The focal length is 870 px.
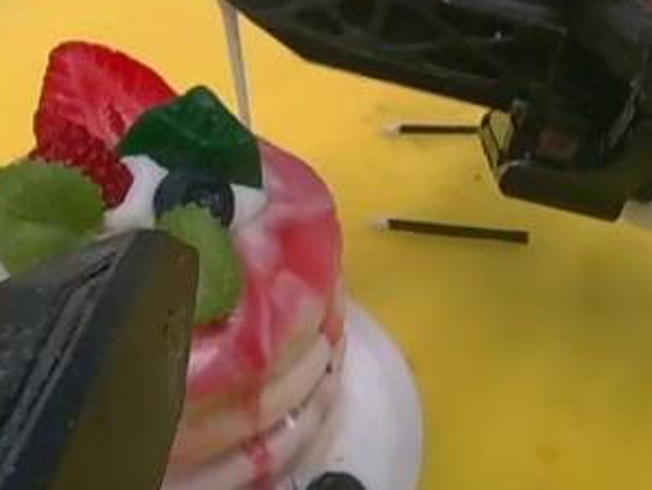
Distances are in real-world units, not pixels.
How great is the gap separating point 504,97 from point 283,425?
3.10 inches

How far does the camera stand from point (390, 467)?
194 millimetres

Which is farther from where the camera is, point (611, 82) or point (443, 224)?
point (443, 224)

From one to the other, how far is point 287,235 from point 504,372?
0.316ft

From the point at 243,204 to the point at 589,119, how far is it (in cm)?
7.0

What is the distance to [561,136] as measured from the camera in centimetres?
17.1

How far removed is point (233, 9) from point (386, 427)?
9.9 centimetres

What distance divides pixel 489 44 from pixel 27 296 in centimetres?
11.4

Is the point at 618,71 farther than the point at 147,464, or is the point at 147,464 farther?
the point at 618,71

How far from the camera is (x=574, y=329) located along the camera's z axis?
25.0 centimetres

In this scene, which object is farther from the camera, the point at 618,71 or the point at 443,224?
the point at 443,224

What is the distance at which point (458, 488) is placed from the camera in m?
0.206

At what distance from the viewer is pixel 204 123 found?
0.529ft

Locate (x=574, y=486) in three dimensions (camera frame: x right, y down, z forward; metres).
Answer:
(0.059, 0.058, 0.208)

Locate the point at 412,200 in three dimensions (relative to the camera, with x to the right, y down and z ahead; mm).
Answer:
(29, -15, 296)

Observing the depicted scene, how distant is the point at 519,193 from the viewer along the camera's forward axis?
178 millimetres

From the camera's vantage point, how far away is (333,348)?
17.8 cm

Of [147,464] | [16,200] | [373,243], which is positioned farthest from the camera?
[373,243]

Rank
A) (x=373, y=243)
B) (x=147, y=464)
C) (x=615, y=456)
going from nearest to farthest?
(x=147, y=464)
(x=615, y=456)
(x=373, y=243)

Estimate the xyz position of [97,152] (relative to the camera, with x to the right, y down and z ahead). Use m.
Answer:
(-0.039, -0.016, 0.150)

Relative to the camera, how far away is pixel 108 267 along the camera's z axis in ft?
0.266

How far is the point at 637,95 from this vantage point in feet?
0.481
